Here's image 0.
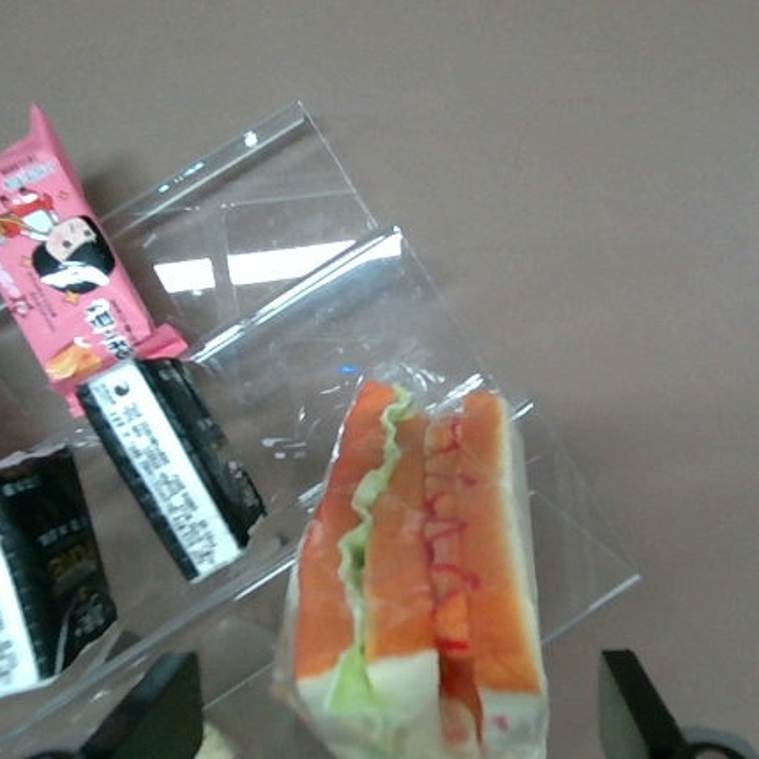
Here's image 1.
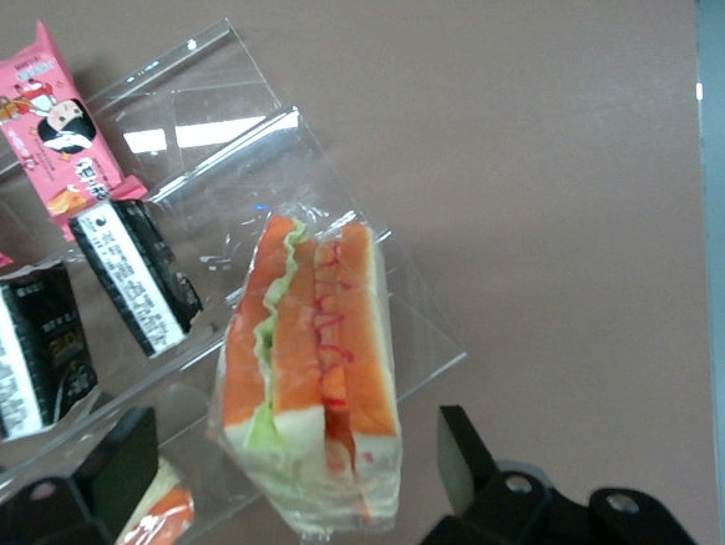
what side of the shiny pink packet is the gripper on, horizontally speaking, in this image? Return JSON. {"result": "right"}
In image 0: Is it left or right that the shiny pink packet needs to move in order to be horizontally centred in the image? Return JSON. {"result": "right"}
